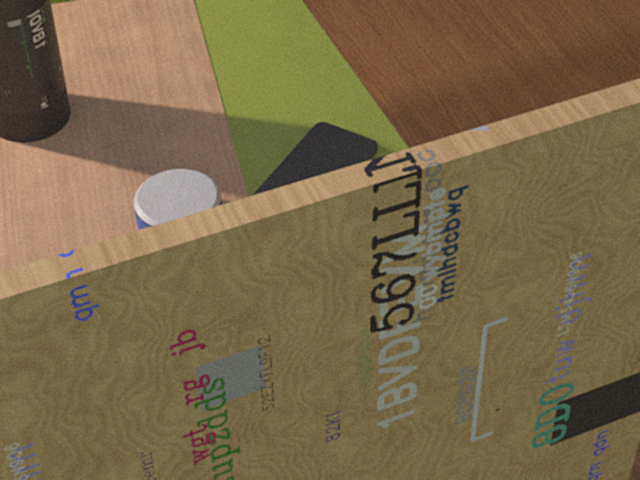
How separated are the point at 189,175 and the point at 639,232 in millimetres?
535

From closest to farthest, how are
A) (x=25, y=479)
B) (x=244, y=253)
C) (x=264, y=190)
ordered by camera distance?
(x=244, y=253), (x=25, y=479), (x=264, y=190)

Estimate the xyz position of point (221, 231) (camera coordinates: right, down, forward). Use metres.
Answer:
(-0.056, -0.005, 0.775)

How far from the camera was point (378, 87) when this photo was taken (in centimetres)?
251.8

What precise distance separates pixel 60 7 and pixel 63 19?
0.081 feet

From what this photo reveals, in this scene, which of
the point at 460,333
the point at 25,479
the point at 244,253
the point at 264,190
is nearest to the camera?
the point at 244,253

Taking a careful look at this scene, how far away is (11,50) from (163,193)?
0.210 m

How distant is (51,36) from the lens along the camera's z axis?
4.511 feet

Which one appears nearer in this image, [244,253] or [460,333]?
[244,253]

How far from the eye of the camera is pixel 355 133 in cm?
142.6

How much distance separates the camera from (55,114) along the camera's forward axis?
56.25 inches

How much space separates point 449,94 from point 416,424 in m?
1.571

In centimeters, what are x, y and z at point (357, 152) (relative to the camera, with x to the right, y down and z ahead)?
(3.9, -9.0, 140.5)

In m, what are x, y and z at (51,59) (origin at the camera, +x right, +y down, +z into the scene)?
(-0.274, -0.184, 1.387)

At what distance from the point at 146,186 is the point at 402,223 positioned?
547 millimetres

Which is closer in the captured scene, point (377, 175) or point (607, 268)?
point (377, 175)

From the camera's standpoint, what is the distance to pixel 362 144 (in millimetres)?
1413

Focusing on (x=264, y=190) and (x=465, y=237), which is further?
(x=264, y=190)

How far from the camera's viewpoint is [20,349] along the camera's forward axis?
2.533ft

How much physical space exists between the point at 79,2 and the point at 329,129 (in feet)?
1.253

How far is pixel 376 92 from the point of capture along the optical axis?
2.508 meters

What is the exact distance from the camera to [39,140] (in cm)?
143.6

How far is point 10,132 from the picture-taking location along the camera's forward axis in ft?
4.679
